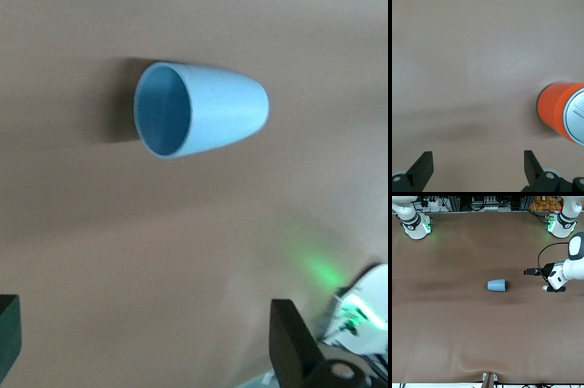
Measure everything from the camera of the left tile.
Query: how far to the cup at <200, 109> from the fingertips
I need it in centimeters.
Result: 19.3cm
